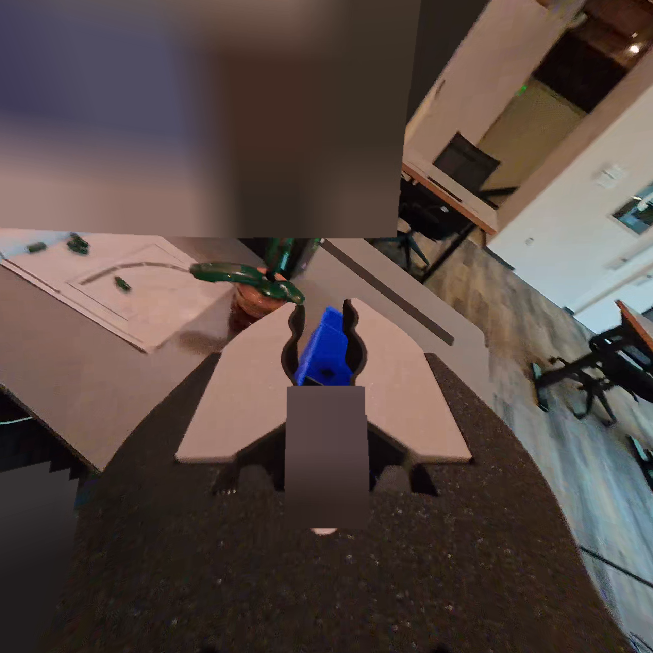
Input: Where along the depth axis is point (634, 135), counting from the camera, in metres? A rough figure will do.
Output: 3.07
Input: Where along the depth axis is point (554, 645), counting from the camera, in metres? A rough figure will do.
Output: 0.04
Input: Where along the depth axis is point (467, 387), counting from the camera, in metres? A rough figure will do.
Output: 0.08
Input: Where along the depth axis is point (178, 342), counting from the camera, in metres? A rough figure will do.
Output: 0.35
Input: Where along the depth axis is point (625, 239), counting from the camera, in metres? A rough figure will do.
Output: 3.49
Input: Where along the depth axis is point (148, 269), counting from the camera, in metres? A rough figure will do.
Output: 0.40
